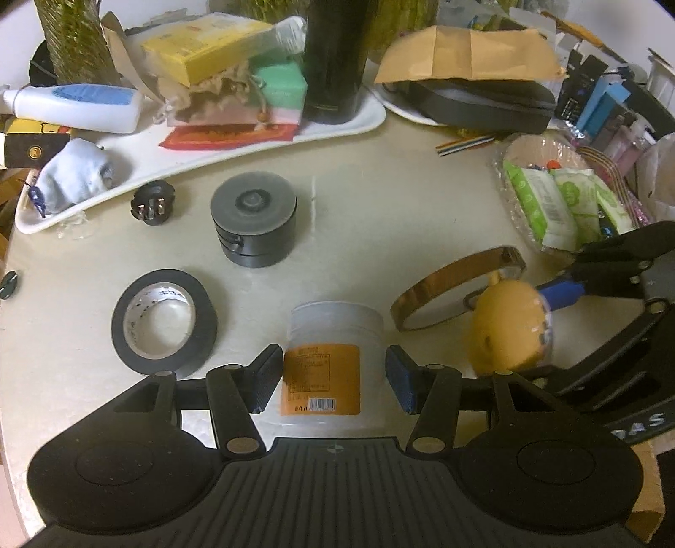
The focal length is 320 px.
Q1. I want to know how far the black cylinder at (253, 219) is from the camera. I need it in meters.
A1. 0.191 meters.

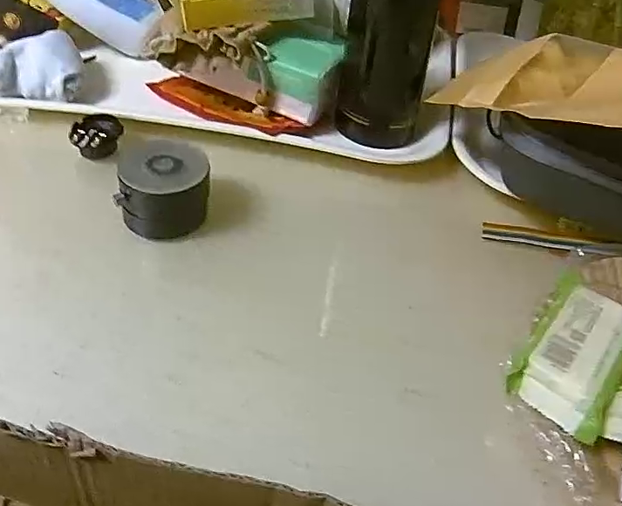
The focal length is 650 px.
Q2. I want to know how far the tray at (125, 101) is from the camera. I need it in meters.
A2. 0.519 meters.

